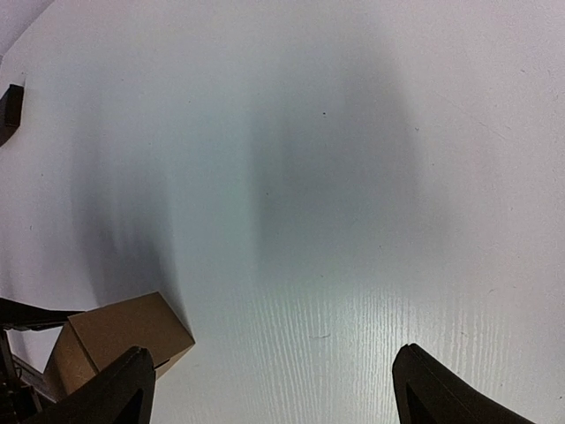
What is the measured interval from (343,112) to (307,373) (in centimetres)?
19.9

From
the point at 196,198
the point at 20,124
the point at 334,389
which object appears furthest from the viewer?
the point at 20,124

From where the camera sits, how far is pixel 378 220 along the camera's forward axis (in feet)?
0.65

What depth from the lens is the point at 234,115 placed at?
0.23m

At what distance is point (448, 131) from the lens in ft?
0.59

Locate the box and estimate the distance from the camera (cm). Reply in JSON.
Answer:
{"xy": [124, 331], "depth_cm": 20.3}

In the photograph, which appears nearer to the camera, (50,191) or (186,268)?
(186,268)

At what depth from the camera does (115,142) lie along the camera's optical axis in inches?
11.24

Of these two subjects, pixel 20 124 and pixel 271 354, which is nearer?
pixel 271 354

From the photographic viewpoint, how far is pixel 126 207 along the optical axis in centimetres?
27.8

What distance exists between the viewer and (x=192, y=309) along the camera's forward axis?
0.819 feet

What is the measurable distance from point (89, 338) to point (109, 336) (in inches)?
0.66

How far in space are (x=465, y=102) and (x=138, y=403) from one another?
248 millimetres

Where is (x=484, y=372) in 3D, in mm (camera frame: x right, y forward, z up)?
(154, 167, -118)

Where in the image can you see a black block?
(10,109)

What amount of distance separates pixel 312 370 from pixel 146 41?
0.36 metres

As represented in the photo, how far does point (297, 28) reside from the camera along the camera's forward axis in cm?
21.7

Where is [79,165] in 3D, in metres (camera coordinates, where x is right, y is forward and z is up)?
(-0.237, 0.310, 0.056)

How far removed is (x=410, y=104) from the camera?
189mm
